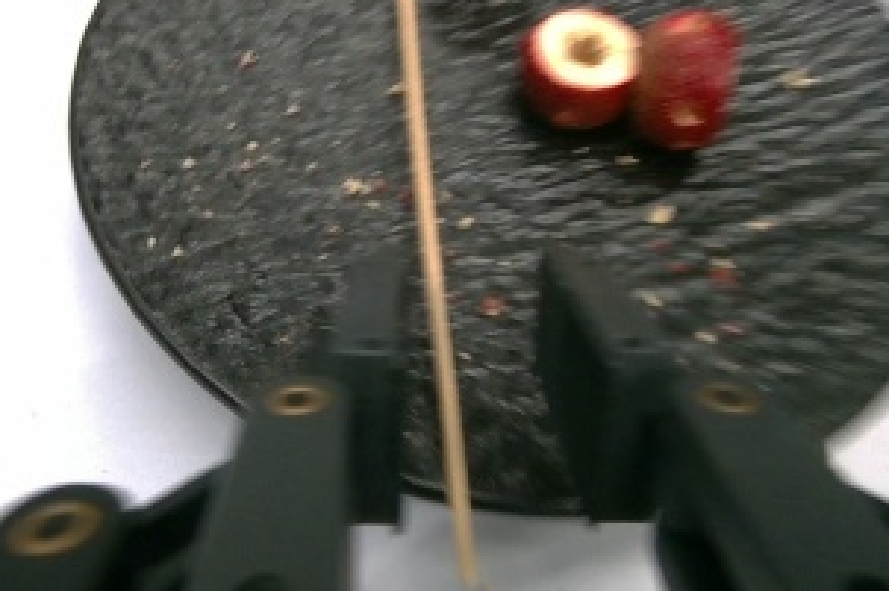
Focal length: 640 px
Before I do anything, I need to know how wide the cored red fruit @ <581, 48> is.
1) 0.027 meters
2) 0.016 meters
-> 1)
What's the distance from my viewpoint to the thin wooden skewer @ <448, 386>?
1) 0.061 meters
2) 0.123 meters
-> 2)
